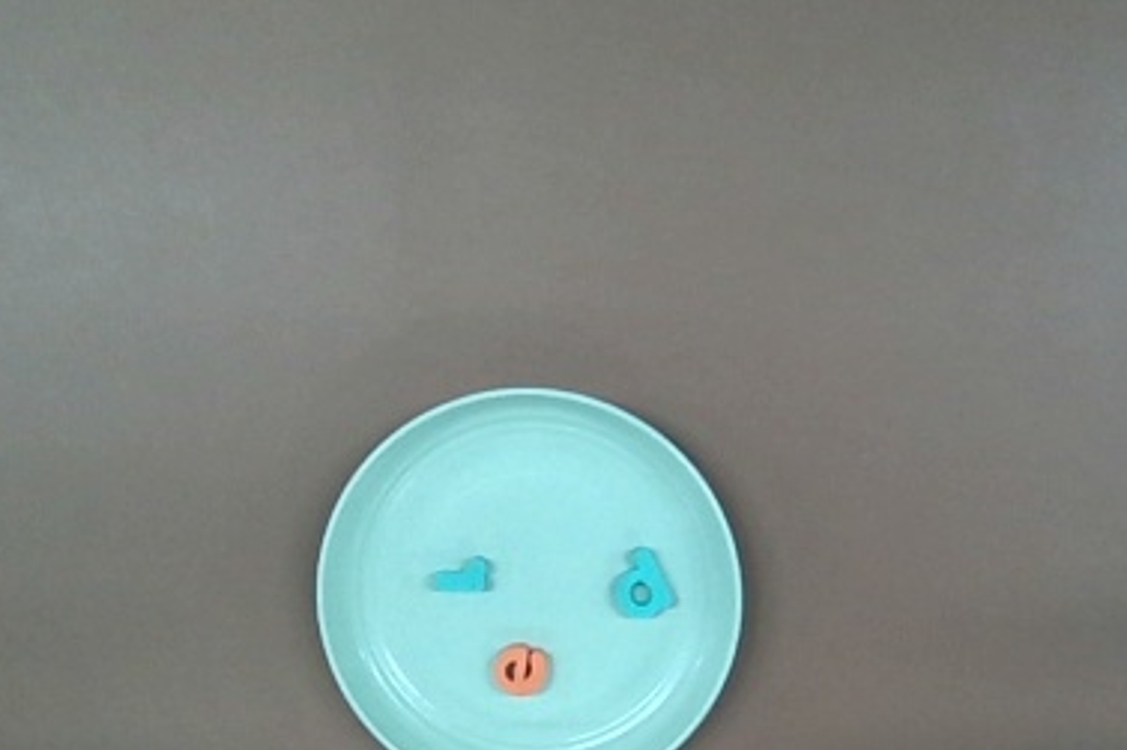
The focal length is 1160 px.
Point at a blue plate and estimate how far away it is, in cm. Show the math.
Location: (530, 569)
Edge pixels: (318, 596), (739, 596)
Apparent span = 739 − 318 = 421 px
Physical span ≈ 19.8 cm
Distance = focal length × physical span ÷ apparent span = 1160 × 19.8 ÷ 421 = 54.6 cm
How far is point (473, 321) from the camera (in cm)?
54.4
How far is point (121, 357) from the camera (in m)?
0.55
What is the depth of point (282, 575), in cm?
56.7
